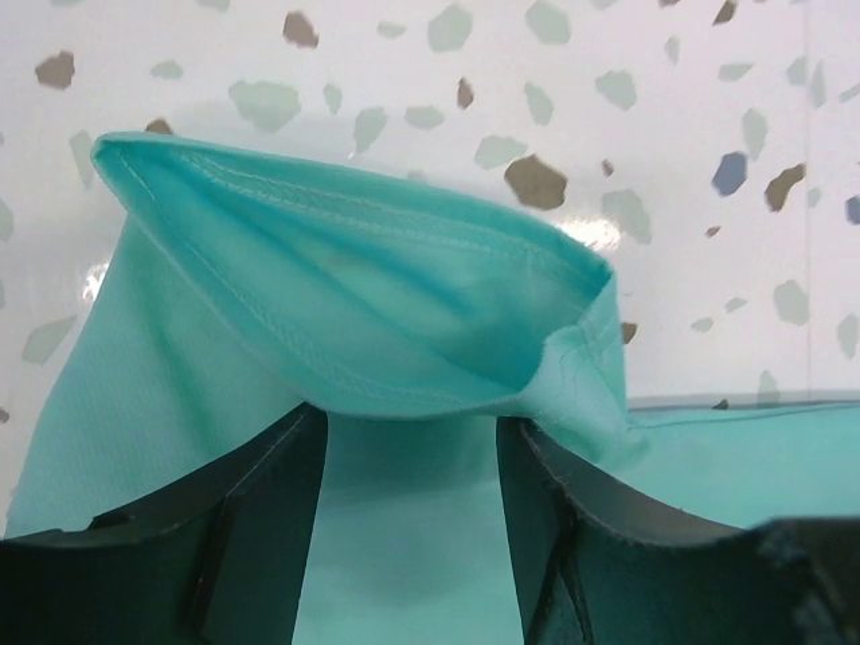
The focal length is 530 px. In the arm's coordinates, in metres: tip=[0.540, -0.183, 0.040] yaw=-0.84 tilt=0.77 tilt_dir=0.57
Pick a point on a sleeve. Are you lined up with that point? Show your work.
Sleeve: pixel (363, 296)
Where the gripper would land, going straight down: (403, 400)
Gap right in the picture ≈ -0.012 m
Gap up in the picture ≈ 0.032 m
Picture right, in the arm's axes = (cos(yaw), sin(yaw)) = (cos(-0.84), sin(-0.84)) = (0.667, -0.745)
Picture up, in the arm's axes = (-sin(yaw), cos(yaw)) = (0.745, 0.667)
Move = gap right * picture right + gap up * picture up = -0.012 * (0.667, -0.745) + 0.032 * (0.745, 0.667) = (0.016, 0.030) m
Goal = tip + move = (0.540, -0.183) + (0.016, 0.030) = (0.556, -0.153) m
Distance to move = sqrt(0.016^2 + 0.030^2) = 0.034 m
Lined up (within 0.02 m)? 0.034 >= 0.02, so no
